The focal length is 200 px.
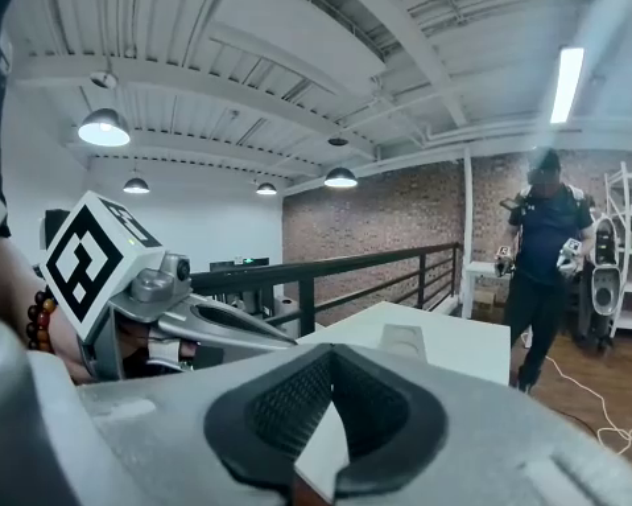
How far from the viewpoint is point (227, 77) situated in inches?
69.42

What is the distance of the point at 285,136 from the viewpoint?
3.366 metres

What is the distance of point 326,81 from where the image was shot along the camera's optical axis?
5.427ft

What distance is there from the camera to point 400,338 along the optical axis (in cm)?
49.3

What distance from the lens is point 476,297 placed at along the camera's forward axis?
226.5cm

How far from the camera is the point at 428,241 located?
3.053m

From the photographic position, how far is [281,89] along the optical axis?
2073 millimetres

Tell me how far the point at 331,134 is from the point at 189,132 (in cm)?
254.3

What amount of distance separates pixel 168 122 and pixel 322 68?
267.4 centimetres

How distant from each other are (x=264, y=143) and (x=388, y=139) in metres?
2.423

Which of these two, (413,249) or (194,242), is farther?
(194,242)

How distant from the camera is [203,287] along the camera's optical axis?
2.033 feet

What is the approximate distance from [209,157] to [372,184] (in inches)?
148.18

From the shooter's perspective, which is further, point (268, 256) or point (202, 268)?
point (268, 256)

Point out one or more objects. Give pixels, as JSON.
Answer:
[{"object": "glowing hanging lamp", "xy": [106, 126]}]

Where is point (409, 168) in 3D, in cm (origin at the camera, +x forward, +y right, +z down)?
(319.1, 167.3, -152.8)

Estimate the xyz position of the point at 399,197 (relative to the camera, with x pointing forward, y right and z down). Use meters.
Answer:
(3.396, 1.519, -1.020)

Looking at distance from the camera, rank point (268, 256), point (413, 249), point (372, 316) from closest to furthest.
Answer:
point (372, 316)
point (413, 249)
point (268, 256)
